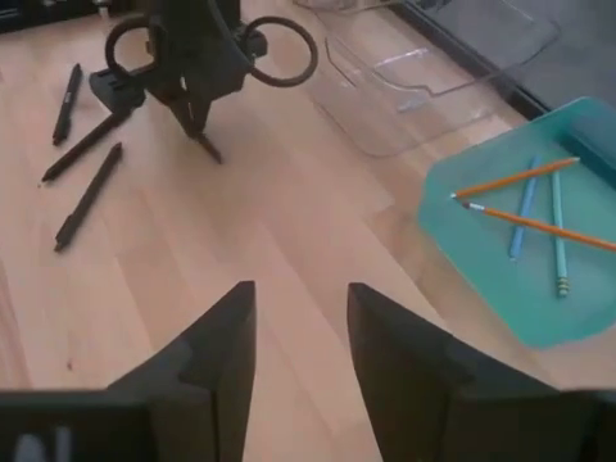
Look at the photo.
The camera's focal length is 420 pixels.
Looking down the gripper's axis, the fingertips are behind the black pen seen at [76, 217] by 0.30 m.
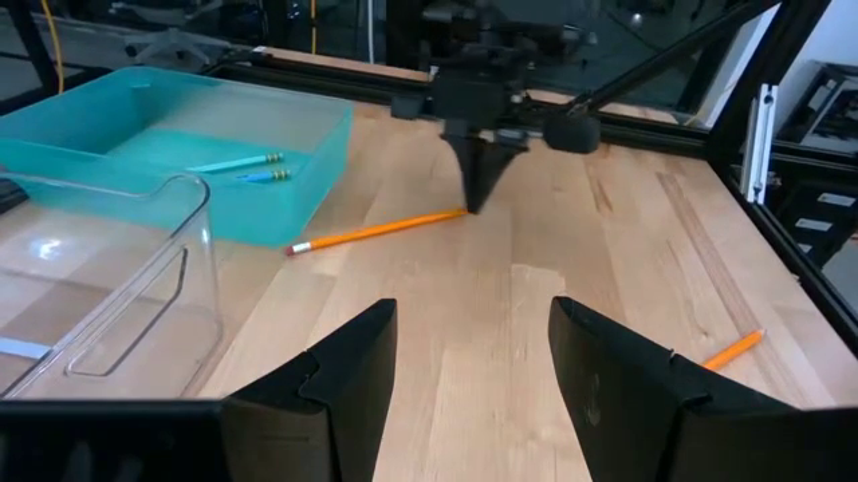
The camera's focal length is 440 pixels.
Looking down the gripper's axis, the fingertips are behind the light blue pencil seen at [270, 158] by 0.37 m.
